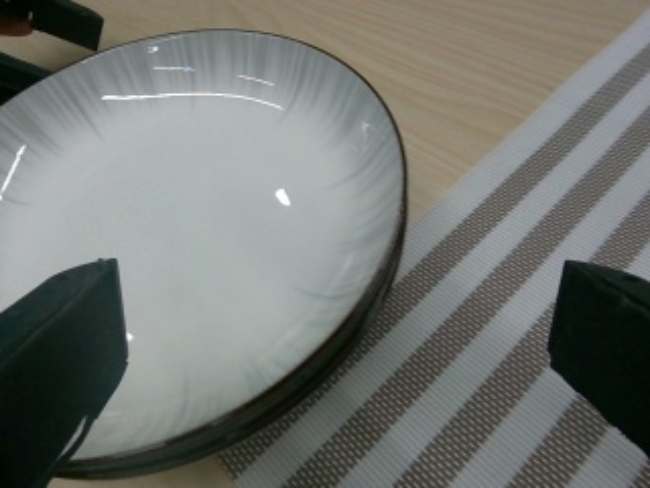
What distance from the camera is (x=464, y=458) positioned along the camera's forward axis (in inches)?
5.43

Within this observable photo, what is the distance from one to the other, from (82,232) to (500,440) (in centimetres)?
18.5

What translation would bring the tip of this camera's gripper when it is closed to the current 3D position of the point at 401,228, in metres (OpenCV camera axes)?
(0.021, -0.011, 0.023)

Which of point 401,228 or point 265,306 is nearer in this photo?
point 401,228

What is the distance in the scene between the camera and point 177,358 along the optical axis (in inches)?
6.24

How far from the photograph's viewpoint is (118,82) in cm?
20.4

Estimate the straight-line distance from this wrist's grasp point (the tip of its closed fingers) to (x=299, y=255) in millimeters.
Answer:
65

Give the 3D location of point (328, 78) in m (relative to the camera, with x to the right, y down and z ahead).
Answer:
(0.001, -0.069, 0.185)

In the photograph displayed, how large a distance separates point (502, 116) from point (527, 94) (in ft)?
0.070

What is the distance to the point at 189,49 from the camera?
20.3 cm

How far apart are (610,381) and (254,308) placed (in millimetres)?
117

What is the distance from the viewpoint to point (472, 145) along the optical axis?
0.212 metres

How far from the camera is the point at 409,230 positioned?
0.616ft

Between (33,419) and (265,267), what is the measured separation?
121 millimetres

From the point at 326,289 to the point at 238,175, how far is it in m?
0.072

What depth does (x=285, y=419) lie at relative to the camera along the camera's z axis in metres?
0.148

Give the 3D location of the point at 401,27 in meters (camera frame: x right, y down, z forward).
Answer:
(0.047, -0.133, 0.274)

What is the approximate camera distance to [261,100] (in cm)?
20.3

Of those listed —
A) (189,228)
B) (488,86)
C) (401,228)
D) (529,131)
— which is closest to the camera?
(401,228)

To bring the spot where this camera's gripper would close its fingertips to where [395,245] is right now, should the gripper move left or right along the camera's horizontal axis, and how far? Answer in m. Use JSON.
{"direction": "right", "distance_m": 0.019}

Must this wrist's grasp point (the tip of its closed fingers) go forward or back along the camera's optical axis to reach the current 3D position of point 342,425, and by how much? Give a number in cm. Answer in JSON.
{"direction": "forward", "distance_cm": 3.3}

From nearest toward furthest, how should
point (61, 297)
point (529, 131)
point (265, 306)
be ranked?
point (61, 297)
point (265, 306)
point (529, 131)

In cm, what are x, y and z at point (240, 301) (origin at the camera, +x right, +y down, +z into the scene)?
(-3.3, 2.3, 17.0)

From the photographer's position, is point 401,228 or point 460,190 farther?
point 460,190

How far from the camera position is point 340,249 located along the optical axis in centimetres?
17.1

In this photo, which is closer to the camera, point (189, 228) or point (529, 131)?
point (189, 228)
